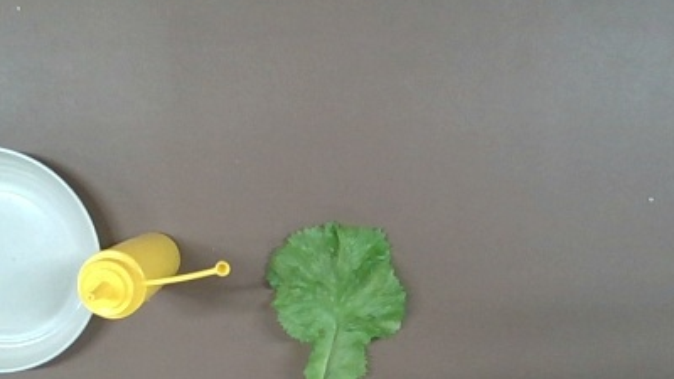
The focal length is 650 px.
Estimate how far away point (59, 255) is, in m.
0.579
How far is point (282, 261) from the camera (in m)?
0.574
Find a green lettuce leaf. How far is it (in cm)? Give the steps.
Pixel: (341, 298)
Edges: (317, 227), (363, 376)
Size in the image = √((363 − 317)² + (376 − 227)²) = 156 px
Physical size ≈ 14.1 cm
Depth = focal length × physical size ÷ size in the image = 650 × 14.1 ÷ 156 = 58.8 cm
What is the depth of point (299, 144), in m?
0.564
